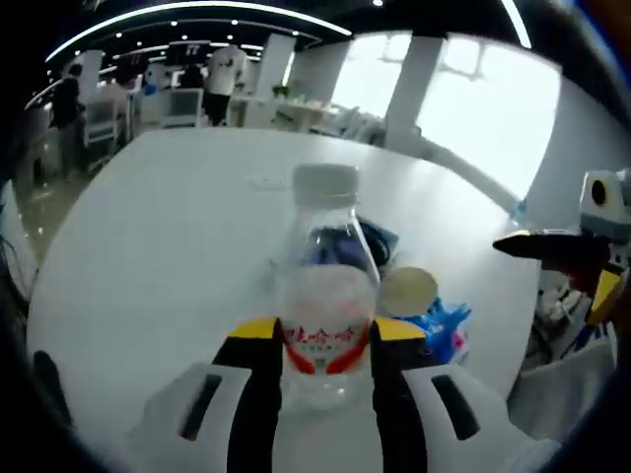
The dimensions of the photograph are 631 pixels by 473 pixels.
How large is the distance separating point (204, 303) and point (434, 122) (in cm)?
300.4

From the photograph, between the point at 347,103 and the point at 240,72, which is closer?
the point at 240,72

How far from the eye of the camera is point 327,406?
0.453 ft

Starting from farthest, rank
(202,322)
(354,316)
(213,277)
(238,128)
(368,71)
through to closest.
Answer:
1. (368,71)
2. (238,128)
3. (213,277)
4. (202,322)
5. (354,316)

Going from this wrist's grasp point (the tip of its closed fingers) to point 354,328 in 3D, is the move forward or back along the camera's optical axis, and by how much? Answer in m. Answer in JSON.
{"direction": "back", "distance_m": 0.030}

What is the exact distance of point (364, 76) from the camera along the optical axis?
3.06m

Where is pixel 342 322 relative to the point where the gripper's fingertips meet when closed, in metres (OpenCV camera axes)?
(0.011, -0.008, -0.033)

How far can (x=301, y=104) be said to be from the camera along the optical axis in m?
2.79

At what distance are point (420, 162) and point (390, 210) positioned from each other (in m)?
1.18

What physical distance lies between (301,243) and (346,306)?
3.4cm

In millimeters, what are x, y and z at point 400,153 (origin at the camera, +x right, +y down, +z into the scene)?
(594, -605, 1454)

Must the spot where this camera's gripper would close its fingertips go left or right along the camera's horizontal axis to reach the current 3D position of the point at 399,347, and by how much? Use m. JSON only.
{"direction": "right", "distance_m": 0.035}

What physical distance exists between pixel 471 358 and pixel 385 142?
142.6cm

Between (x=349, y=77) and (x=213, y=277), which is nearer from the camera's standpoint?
(x=213, y=277)

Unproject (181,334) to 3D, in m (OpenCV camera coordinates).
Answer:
(-0.137, 0.100, 0.151)

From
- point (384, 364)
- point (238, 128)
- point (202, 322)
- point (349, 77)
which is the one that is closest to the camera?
point (384, 364)

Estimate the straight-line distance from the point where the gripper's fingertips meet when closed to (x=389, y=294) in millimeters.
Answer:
136

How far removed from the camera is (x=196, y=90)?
137.9 cm

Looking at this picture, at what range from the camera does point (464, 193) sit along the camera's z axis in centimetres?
107.4

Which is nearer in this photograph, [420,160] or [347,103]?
[420,160]

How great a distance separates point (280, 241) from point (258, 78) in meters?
5.32

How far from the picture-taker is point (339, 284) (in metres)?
0.09

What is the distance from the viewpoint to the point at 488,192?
68.87 inches

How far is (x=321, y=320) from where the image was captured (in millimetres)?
90

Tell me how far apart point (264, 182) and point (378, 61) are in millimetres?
3857

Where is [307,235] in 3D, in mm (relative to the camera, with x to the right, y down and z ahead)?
(-7, 1, 87)

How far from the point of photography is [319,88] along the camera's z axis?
13.354 feet
